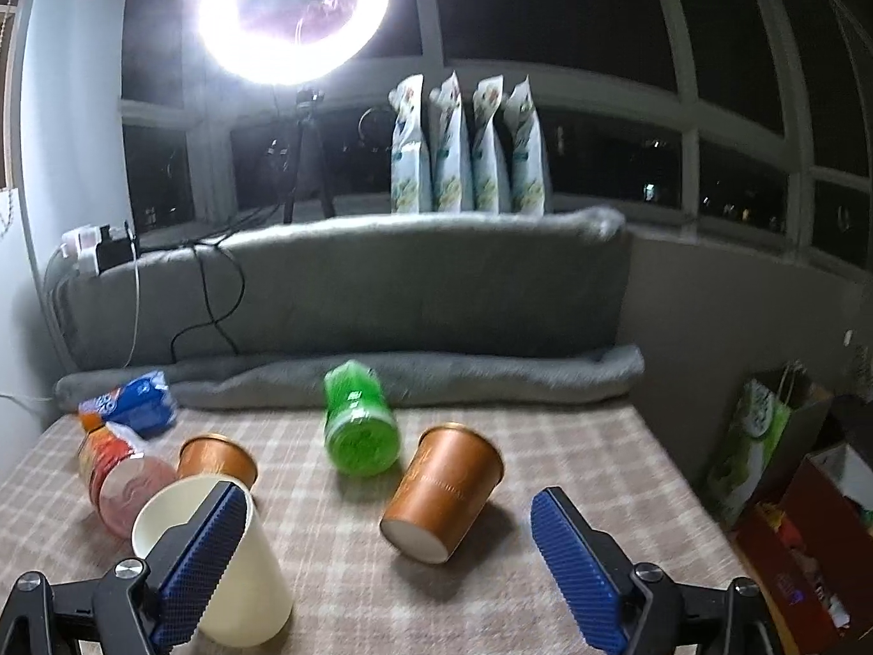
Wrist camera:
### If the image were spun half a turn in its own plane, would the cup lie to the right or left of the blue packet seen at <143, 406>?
Left

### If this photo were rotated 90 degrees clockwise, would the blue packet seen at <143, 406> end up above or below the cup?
Above

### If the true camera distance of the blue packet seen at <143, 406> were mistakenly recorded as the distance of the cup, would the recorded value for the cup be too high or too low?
Too high

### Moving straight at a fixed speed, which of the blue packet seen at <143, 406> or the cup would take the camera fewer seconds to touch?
The cup

